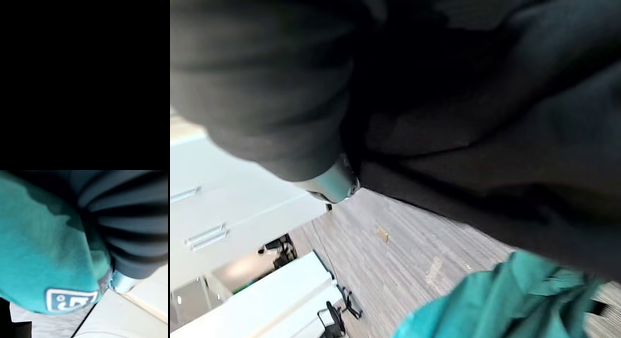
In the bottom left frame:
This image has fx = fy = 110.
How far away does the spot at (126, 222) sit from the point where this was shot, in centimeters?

6 centimeters

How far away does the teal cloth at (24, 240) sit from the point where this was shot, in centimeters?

5 centimeters

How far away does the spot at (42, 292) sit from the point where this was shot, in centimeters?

7 centimeters

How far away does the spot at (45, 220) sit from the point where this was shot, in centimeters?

6 centimeters

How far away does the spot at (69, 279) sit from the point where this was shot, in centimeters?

7 centimeters

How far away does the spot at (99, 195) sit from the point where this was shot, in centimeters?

6 centimeters

